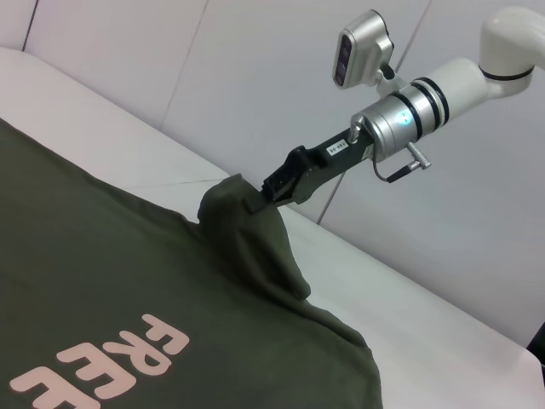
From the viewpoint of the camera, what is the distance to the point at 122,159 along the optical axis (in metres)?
0.80

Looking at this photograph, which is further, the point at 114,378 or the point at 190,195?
the point at 190,195

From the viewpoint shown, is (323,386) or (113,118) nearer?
(323,386)

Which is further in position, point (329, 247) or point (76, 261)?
point (329, 247)

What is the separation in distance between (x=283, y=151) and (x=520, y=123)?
38.5 cm

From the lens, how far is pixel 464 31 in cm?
79.8

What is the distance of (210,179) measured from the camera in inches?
35.61

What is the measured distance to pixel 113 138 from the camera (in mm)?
876

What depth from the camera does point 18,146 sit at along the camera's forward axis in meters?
0.67

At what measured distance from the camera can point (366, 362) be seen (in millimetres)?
523

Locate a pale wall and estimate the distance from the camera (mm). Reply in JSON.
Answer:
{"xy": [256, 77], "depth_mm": 949}

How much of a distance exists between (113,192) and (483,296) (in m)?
0.59

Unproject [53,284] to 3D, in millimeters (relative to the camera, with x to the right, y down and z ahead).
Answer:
(-177, 63, 434)

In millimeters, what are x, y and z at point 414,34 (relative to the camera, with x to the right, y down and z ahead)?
(233, -275, 828)

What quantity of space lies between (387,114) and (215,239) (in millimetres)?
235

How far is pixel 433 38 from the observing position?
817 mm

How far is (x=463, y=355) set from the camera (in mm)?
675

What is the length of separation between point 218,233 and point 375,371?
0.22 metres
